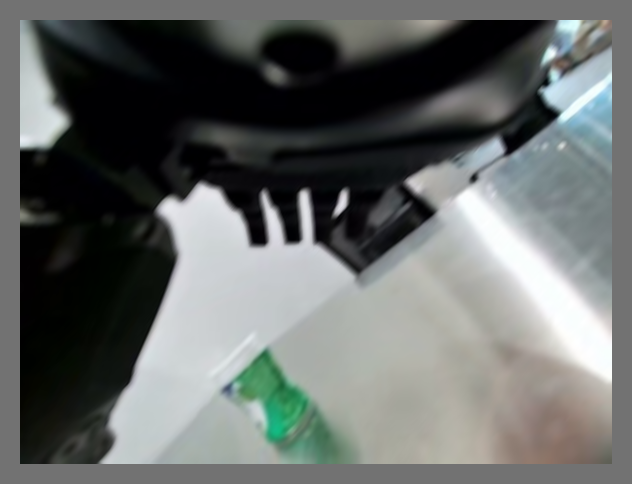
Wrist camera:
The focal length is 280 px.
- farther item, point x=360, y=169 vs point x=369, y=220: Point x=369, y=220.
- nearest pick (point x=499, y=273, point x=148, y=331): Point x=148, y=331.
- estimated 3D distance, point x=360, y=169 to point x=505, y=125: 30 mm.
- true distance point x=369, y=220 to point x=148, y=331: 80 mm.
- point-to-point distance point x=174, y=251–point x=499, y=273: 236 mm.
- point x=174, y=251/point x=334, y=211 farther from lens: Point x=334, y=211.
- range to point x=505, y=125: 57 mm.
